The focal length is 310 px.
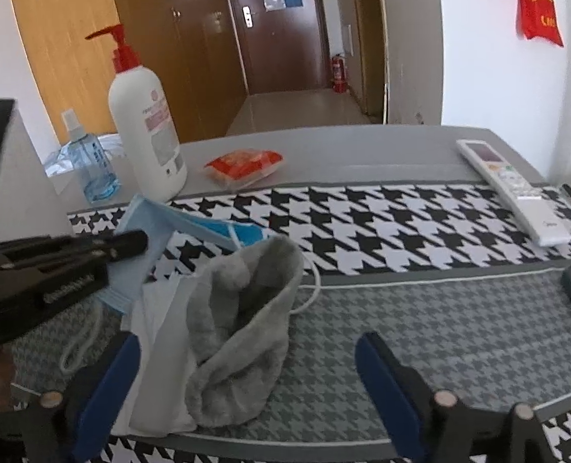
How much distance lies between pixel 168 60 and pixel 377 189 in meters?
1.634

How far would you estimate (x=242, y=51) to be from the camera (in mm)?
3202

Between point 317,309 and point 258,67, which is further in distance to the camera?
point 258,67

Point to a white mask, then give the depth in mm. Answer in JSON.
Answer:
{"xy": [157, 362], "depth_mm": 158}

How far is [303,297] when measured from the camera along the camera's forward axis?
202mm

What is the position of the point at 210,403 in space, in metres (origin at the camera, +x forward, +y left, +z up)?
(0.125, 0.033, -0.080)

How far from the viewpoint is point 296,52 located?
3213 mm

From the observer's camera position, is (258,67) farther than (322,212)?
Yes

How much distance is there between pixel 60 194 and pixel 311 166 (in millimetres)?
383

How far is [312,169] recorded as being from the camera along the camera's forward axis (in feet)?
1.100

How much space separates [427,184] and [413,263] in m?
0.121

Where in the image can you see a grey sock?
(246, 326)

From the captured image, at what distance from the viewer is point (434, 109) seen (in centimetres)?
115.8

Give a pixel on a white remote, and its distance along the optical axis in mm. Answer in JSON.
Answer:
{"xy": [511, 189], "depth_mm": 246}

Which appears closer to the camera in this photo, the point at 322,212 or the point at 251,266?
the point at 251,266

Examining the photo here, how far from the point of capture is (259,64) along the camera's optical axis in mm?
3312

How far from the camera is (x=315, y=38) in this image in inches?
121.63

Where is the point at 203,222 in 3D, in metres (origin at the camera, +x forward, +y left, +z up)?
(0.207, 0.055, 0.007)

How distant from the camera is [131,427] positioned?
12.7 centimetres

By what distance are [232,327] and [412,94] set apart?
5.287 feet
